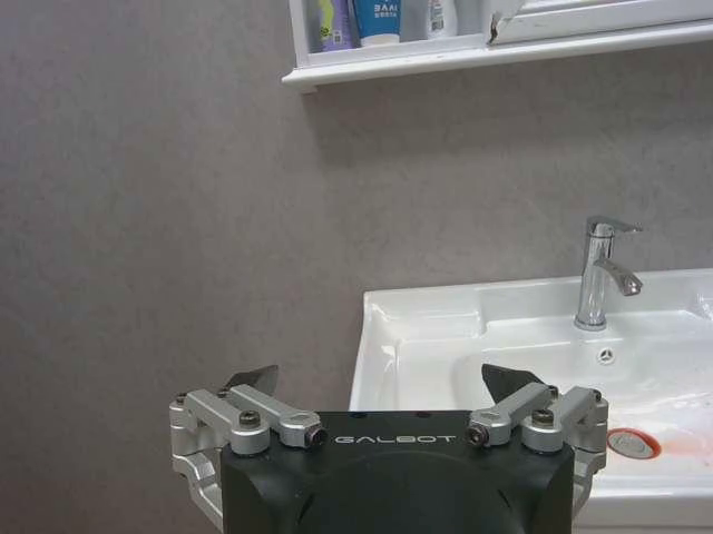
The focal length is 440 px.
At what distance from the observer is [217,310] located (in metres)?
0.89

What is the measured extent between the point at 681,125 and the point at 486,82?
331 millimetres

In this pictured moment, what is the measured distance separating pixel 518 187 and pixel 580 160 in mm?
111

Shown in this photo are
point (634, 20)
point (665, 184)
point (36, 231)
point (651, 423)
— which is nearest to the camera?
point (634, 20)

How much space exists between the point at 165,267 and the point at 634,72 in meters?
0.90

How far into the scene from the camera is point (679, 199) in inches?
29.85

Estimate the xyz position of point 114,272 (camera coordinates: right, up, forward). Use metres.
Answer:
(-0.494, 0.002, 0.883)

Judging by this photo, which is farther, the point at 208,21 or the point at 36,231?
the point at 36,231

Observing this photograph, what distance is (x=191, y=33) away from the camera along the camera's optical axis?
739 mm

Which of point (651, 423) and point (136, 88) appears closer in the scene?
point (651, 423)

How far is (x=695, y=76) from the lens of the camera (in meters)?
0.70

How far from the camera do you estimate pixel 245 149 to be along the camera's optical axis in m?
0.79

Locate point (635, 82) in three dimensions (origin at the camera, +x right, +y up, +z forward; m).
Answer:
(0.451, 0.310, 0.708)

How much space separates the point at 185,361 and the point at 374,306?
0.43 metres

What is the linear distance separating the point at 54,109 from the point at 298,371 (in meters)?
0.68

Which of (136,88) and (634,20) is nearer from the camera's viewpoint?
(634,20)

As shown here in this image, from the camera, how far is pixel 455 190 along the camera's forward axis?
78.2cm

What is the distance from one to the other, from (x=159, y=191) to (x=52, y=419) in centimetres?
62.5

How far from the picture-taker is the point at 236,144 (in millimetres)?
788

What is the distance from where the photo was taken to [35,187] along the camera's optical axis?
2.763 ft

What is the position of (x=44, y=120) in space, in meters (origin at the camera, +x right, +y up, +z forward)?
(-0.581, 0.282, 0.803)

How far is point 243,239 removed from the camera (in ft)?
2.76

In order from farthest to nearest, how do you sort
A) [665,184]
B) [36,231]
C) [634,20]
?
[36,231] > [665,184] > [634,20]
